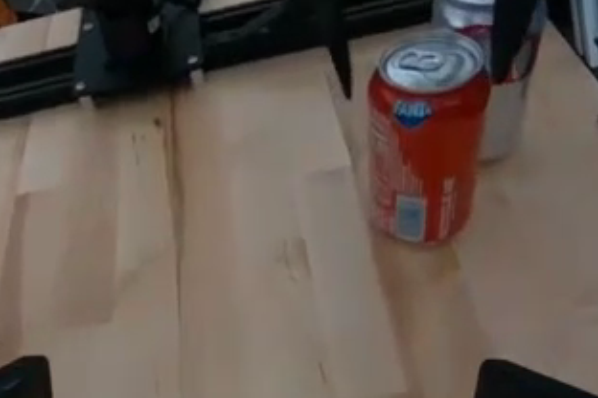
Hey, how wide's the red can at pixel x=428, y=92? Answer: About 0.059 metres across.
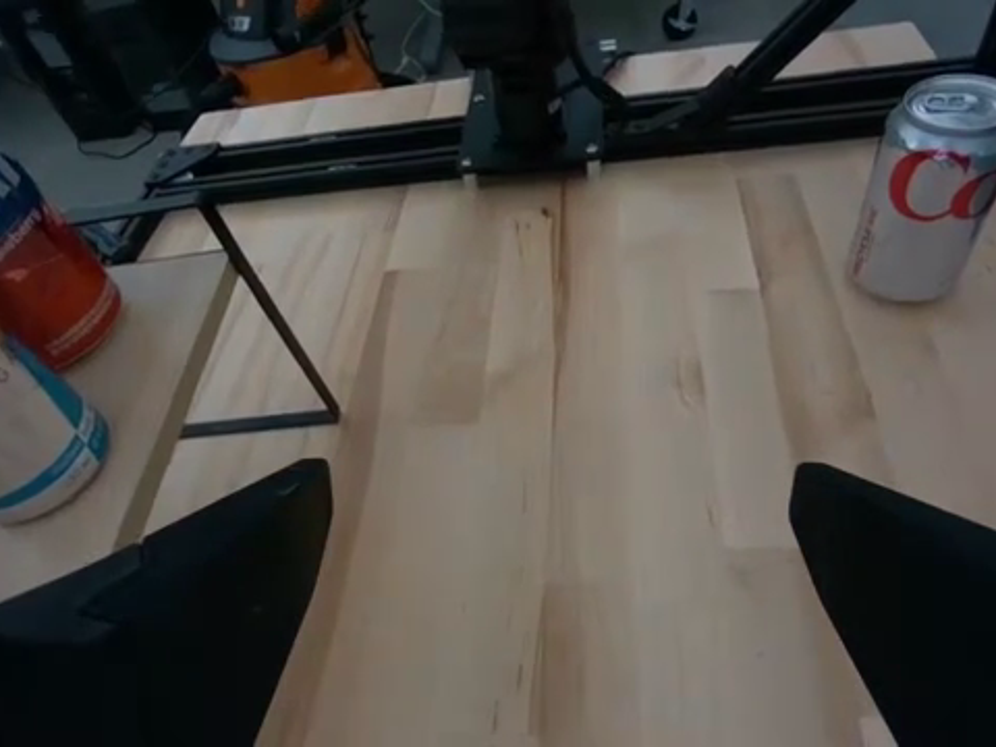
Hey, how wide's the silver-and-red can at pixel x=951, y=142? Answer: About 0.062 metres across.
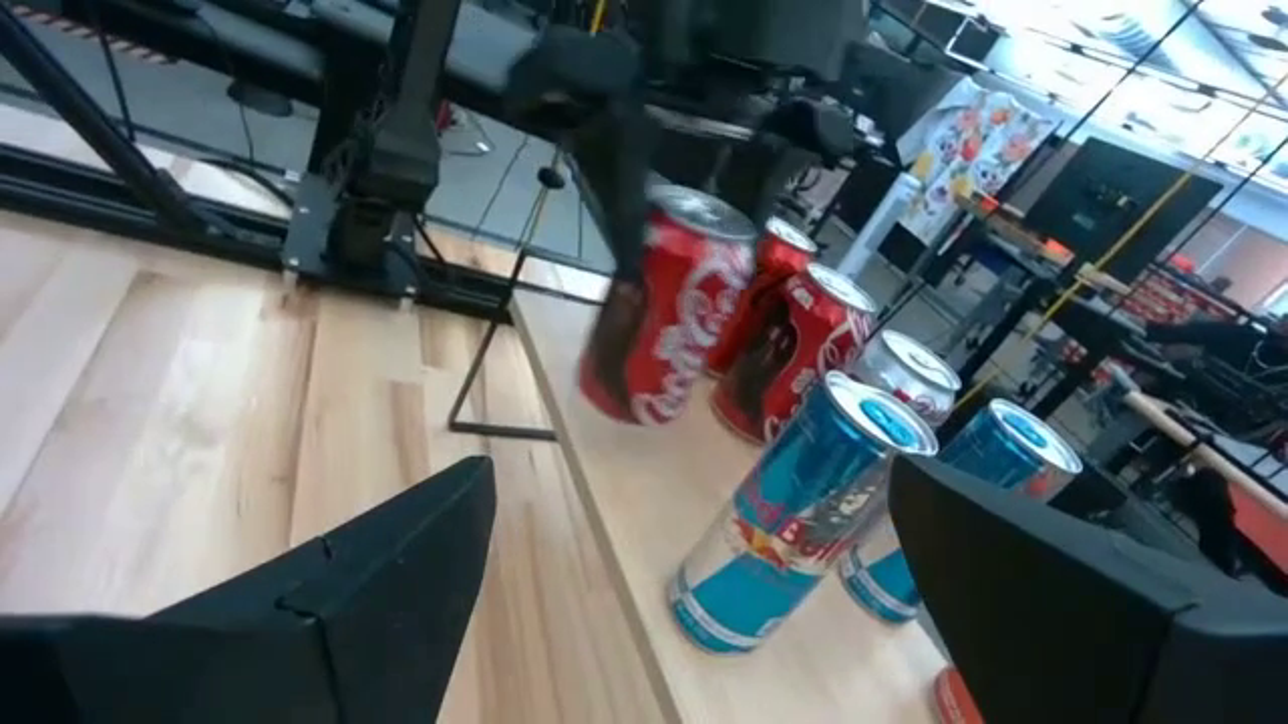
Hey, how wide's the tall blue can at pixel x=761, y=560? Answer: About 0.048 metres across.
